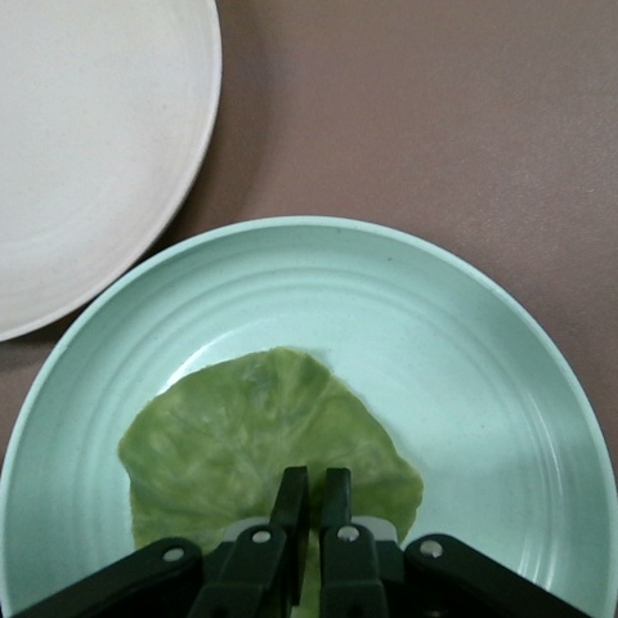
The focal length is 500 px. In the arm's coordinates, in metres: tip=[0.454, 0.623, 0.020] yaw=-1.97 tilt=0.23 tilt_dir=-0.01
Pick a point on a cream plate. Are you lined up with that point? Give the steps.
Cream plate: pixel (76, 108)
Where the gripper would land: (322, 481)
Offset right in the picture ≈ -0.096 m
Offset up in the picture ≈ 0.144 m
Picture right, in the arm's axes = (cos(yaw), sin(yaw)) = (cos(-1.97), sin(-1.97)) = (-0.389, -0.921)
Picture up, in the arm's axes = (-sin(yaw), cos(yaw)) = (0.921, -0.389)
Move = offset right * picture right + offset up * picture up = -0.096 * (-0.389, -0.921) + 0.144 * (0.921, -0.389) = (0.170, 0.032) m
Target = tip + move = (0.454, 0.623) + (0.170, 0.032) = (0.624, 0.655) m
Length of the move = sqrt(0.170^2 + 0.032^2) = 0.173 m
Lined up (within 0.02 m)? 0.173 >= 0.02, so no
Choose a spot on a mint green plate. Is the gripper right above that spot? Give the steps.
Mint green plate: pixel (473, 392)
Where the gripper would land: (322, 481)
Offset right in the picture ≈ 0.054 m
Offset up in the picture ≈ 0.031 m
Picture right, in the arm's axes = (cos(yaw), sin(yaw)) = (cos(-1.97), sin(-1.97)) = (-0.389, -0.921)
Picture up, in the arm's axes = (-sin(yaw), cos(yaw)) = (0.921, -0.389)
Move = offset right * picture right + offset up * picture up = 0.054 * (-0.389, -0.921) + 0.031 * (0.921, -0.389) = (0.008, -0.062) m
Target = tip + move = (0.454, 0.623) + (0.008, -0.062) = (0.462, 0.561) m
Length of the move = sqrt(0.008^2 + (-0.062)^2) = 0.063 m
Lined up (within 0.02 m)? 0.063 >= 0.02, so no
